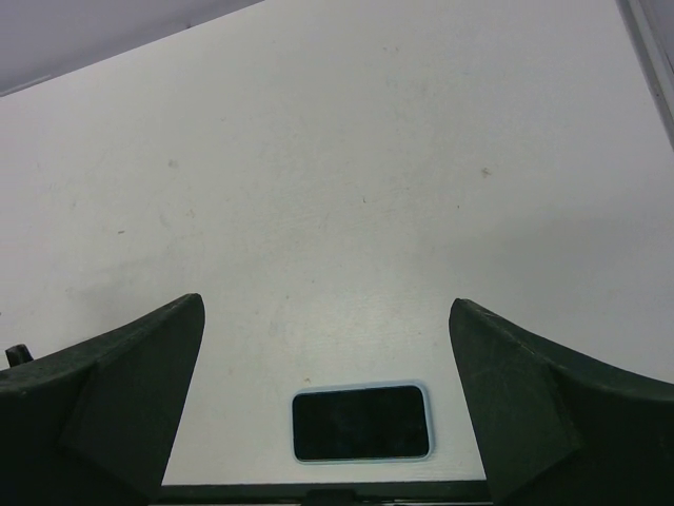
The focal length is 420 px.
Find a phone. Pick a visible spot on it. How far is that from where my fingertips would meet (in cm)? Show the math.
Where the fingertips would meet: at (326, 304), depth: about 14.9 cm
Phone: at (359, 422), depth: about 43.8 cm
Forward = object depth - fingertip depth = 43.8 - 14.9 = 28.9 cm
Right of the fingertips: about 2.9 cm
Down from the fingertips: about 16.2 cm
Straight-line distance = sqrt(forward^2 + right^2 + down^2) = sqrt(28.9^2 + 2.9^2 + 16.2^2) = 33.3 cm
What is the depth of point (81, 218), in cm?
66.4
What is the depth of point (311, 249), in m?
0.519
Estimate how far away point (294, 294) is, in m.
0.509
